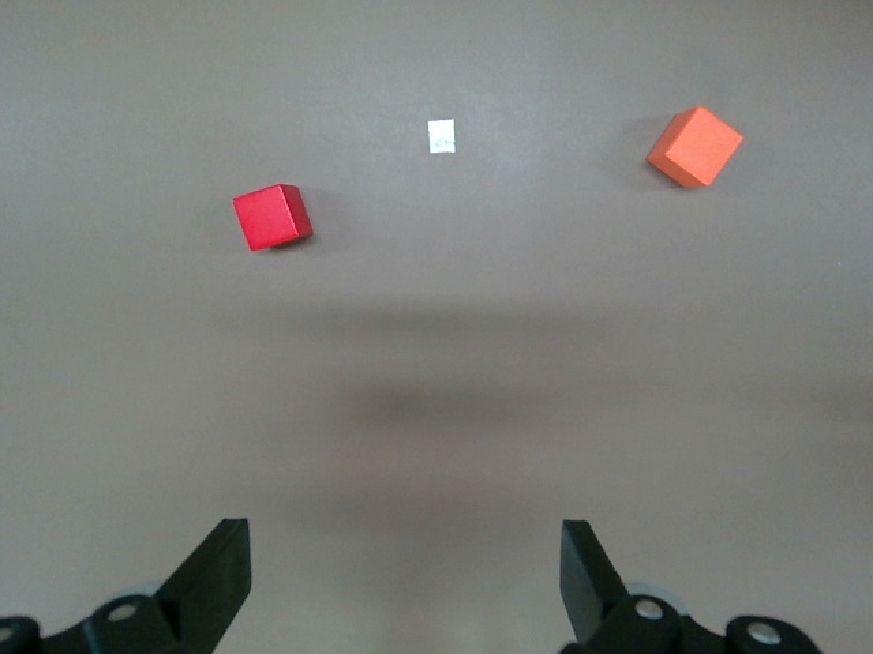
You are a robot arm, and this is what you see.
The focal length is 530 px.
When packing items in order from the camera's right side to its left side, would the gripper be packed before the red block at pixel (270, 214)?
yes

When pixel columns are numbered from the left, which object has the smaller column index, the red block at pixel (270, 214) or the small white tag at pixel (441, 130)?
the red block

